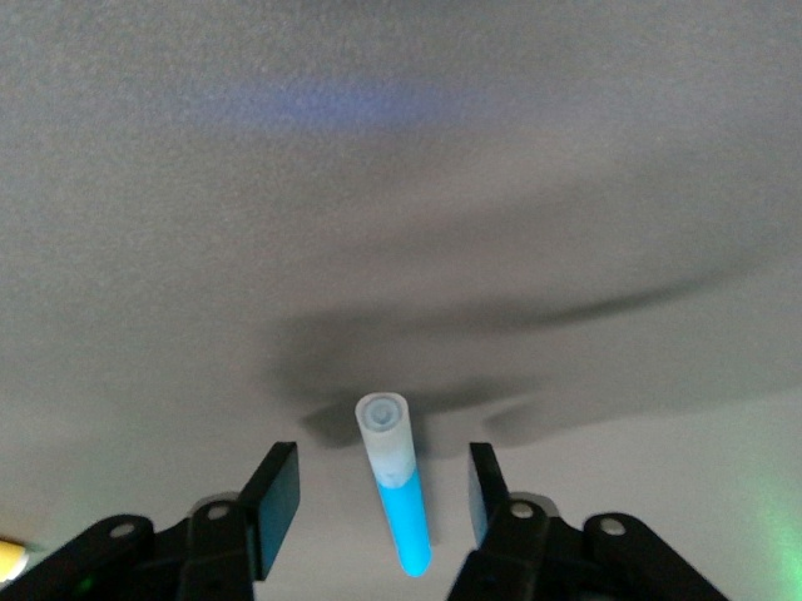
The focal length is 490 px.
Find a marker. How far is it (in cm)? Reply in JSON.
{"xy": [396, 500], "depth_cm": 16.2}
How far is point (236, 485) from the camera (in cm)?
18.9
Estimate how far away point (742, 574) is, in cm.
27.6
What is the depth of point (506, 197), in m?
0.098
